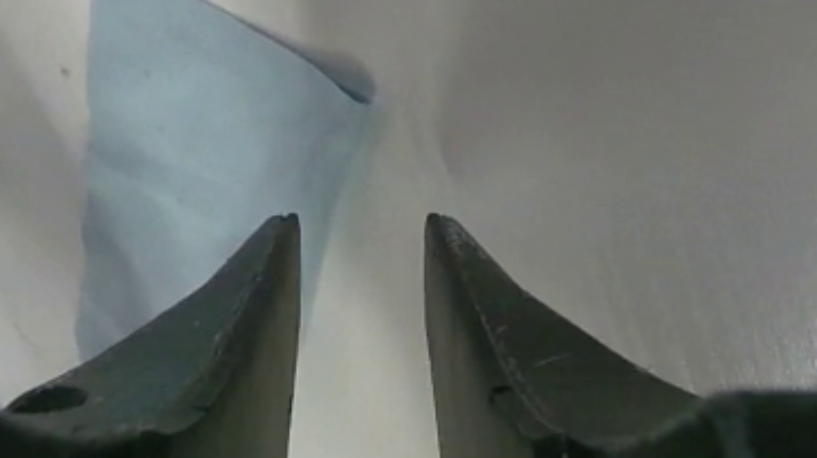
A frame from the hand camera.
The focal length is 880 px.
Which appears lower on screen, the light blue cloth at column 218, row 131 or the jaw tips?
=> the jaw tips
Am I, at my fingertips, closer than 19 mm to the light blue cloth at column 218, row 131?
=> no
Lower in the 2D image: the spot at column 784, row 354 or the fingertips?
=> the spot at column 784, row 354
